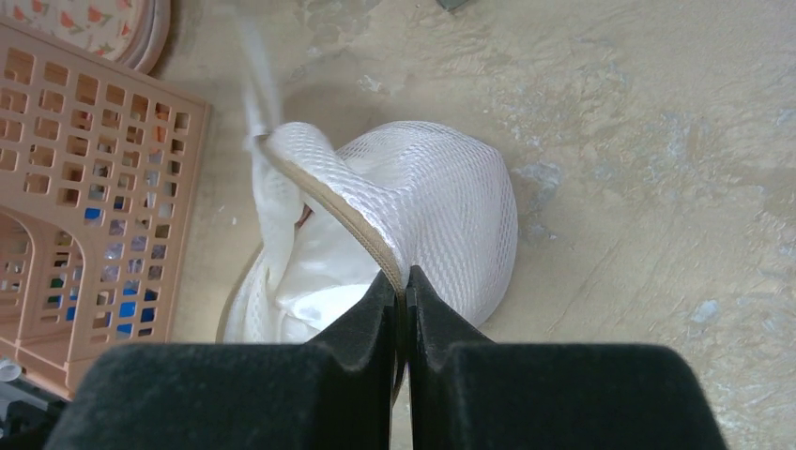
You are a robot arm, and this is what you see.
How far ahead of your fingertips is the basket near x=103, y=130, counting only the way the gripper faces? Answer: Approx. 18.8 centimetres.
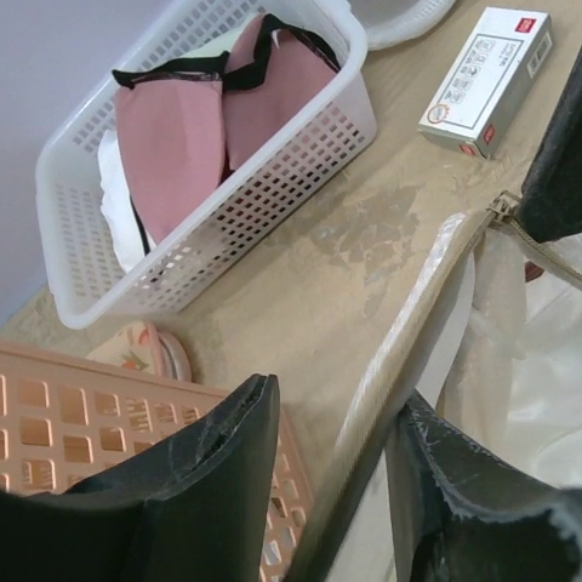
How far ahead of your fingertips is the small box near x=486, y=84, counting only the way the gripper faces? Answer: Approx. 29.7 centimetres.
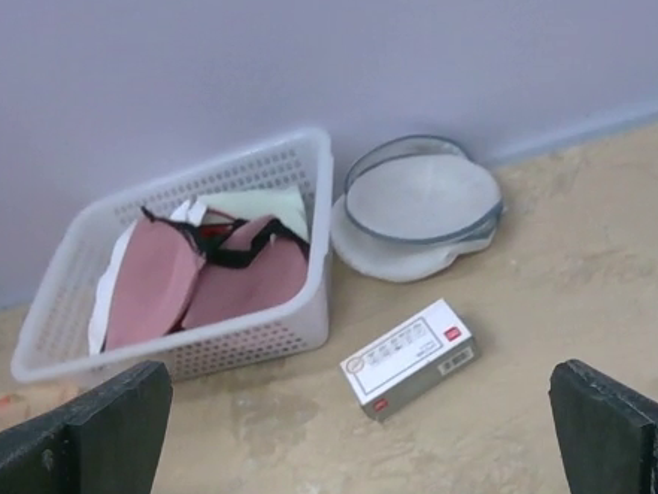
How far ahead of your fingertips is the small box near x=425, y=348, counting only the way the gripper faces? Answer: Approx. 23.8 centimetres.
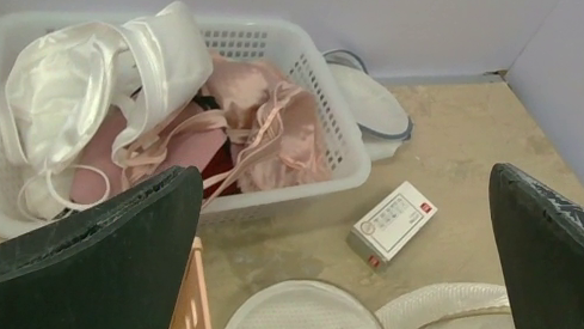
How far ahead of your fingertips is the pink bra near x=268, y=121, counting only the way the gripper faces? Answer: Approx. 22.1 centimetres.
